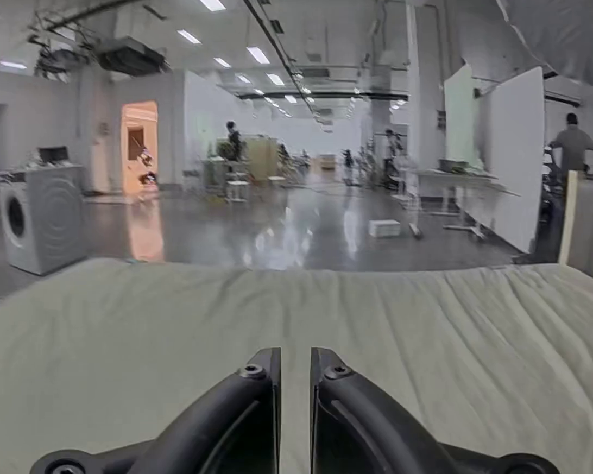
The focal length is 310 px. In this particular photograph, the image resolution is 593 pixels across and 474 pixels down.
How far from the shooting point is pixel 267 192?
633.5cm

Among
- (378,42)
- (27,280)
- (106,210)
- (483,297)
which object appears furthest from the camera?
(378,42)

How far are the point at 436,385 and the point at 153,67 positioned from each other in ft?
25.81

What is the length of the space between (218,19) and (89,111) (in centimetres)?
374.8

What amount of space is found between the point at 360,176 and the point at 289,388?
7.11 metres

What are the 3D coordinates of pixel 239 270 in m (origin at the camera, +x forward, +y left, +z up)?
(1.046, 0.194, -0.115)

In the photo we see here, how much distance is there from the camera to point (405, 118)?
6964mm

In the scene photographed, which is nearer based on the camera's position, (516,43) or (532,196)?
(532,196)

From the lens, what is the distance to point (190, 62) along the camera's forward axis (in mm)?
6925

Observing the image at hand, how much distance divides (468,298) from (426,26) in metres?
6.32

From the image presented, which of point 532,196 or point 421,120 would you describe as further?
point 421,120

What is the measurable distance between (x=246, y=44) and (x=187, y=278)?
768.3 cm

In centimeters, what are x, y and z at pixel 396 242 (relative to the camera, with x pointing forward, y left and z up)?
(311.2, -103.4, -6.4)

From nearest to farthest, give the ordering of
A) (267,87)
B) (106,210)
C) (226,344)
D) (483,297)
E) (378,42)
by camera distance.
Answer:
(226,344)
(483,297)
(106,210)
(378,42)
(267,87)

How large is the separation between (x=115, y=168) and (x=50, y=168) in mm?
5616

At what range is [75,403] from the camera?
388 millimetres

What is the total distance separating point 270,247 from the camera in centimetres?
305.7

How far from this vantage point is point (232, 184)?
191.24 inches

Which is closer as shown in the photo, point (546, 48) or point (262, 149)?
point (546, 48)

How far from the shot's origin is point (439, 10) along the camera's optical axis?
471.6 cm

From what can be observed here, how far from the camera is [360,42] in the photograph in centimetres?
678.6

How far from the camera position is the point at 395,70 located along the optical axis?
6.80 metres

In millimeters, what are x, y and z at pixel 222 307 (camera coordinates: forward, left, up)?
(784, 192, -185)
